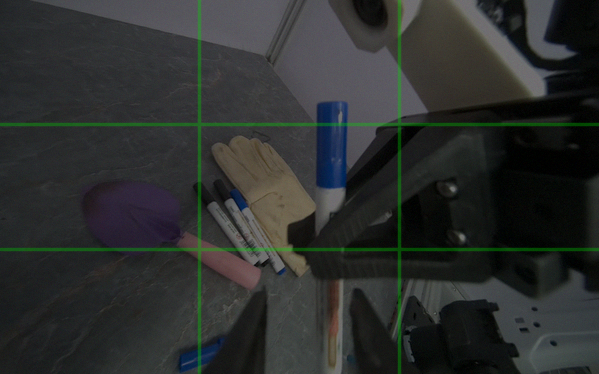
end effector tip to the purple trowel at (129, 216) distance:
22 cm.
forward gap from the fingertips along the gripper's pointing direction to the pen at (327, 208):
2 cm.
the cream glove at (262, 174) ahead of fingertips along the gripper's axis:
28 cm.
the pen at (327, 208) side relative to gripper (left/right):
Right.
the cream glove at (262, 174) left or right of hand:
Left.
